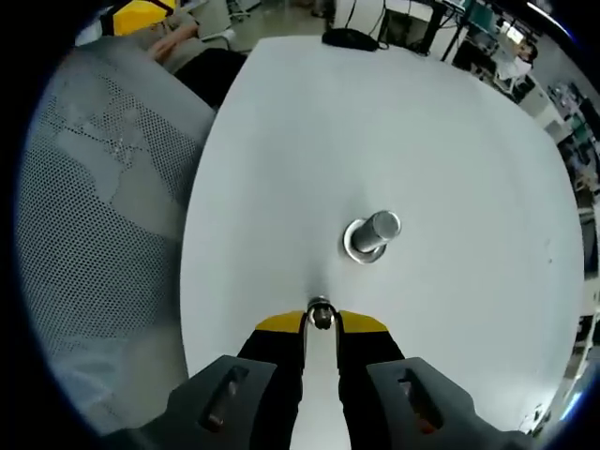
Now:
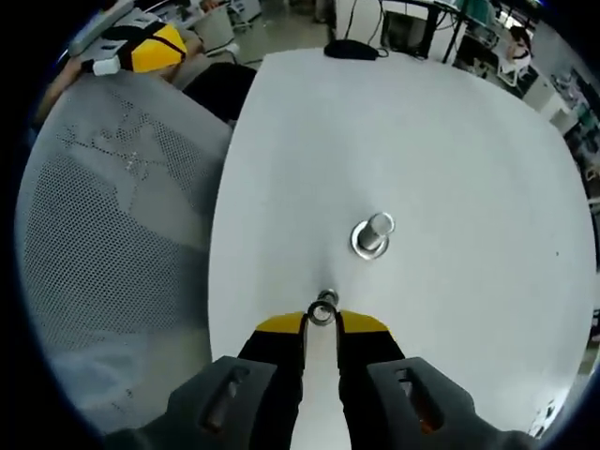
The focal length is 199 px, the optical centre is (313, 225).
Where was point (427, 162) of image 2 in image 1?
[426, 161]
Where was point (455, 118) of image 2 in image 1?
[454, 118]
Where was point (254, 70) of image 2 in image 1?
[245, 55]
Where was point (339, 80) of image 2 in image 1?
[337, 69]
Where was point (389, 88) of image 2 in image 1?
[389, 82]
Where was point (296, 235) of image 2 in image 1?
[283, 233]
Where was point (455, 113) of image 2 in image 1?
[454, 114]
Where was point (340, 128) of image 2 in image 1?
[336, 118]
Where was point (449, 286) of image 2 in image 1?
[444, 292]
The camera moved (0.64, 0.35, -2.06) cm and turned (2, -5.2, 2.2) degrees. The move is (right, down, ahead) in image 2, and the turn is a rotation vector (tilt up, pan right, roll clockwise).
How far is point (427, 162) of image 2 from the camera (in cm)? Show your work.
In image 1: (426, 161)
Lens distortion: too large to triangulate
Depth: about 21.4 cm
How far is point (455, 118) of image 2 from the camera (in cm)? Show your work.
In image 1: (454, 118)
Lens distortion: too large to triangulate
Depth: about 23.4 cm
